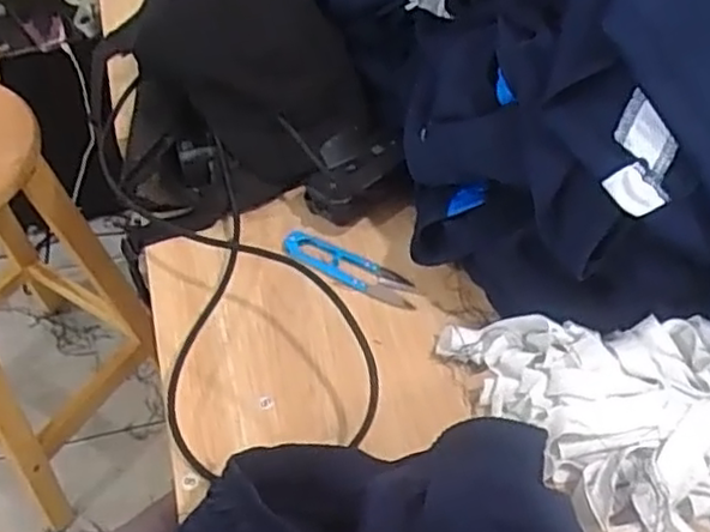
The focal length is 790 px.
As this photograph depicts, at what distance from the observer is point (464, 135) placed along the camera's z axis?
559 millimetres

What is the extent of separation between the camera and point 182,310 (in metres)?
0.605

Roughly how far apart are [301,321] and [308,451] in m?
0.140

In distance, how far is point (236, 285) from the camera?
2.048 ft

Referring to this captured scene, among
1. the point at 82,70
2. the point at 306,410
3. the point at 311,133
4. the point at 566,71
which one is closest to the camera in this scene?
the point at 566,71

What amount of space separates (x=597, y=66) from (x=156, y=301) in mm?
362

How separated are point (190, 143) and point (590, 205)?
350 millimetres

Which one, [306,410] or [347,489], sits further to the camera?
[306,410]

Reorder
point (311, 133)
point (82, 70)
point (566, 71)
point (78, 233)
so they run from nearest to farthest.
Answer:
1. point (566, 71)
2. point (311, 133)
3. point (78, 233)
4. point (82, 70)

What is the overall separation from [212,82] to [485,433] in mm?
367

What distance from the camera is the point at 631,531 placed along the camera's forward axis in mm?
495

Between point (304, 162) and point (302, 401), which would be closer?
point (302, 401)

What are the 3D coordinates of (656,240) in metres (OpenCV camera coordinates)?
(0.179, -0.015, 0.467)

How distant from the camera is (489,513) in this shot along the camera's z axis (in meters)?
0.427

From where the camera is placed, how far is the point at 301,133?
0.636 meters

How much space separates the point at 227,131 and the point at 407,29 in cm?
17.8

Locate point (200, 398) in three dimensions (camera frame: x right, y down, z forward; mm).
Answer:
(-110, 95, 563)

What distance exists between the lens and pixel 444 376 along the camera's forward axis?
578 millimetres

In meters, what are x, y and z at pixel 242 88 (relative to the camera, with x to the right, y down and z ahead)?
(-0.091, -0.144, 0.636)

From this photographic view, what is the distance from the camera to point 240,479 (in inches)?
17.85

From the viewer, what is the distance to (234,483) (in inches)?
17.87

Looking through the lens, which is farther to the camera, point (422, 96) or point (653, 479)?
point (422, 96)

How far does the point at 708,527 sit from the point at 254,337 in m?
0.336
